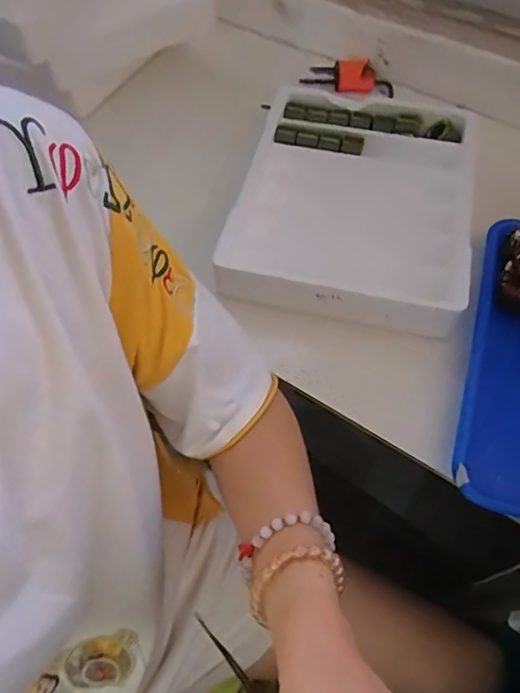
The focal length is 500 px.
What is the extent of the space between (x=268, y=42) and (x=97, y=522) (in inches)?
31.27

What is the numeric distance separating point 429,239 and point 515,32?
0.38 metres

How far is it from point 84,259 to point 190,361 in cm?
10.0

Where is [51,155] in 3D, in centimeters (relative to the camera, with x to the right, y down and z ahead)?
(-9.1, -8.3, 21.8)

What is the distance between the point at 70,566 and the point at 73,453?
0.274ft

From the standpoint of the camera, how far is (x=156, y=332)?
0.30 metres

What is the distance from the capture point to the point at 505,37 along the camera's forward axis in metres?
0.71

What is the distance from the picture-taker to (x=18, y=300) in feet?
0.70

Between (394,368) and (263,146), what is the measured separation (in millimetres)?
319

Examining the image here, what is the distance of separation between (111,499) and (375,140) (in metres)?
0.54

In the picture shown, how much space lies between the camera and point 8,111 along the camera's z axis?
207mm

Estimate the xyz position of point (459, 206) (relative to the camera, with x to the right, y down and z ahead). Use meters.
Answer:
(0.226, -0.159, 0.570)

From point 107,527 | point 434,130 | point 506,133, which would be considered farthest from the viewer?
point 506,133

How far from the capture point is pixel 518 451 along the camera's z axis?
0.60 m

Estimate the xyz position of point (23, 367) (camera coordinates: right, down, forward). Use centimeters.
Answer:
(-10.3, 0.9, 21.8)

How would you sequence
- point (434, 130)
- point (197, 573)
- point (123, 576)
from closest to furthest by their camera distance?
point (123, 576) < point (197, 573) < point (434, 130)

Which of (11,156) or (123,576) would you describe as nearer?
(11,156)

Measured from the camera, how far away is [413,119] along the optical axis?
2.048 feet

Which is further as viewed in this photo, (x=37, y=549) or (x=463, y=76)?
(x=463, y=76)

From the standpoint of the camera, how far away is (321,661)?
8.46 inches

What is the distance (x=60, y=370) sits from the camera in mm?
233

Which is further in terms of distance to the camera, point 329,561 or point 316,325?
point 316,325

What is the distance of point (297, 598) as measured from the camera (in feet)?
0.78
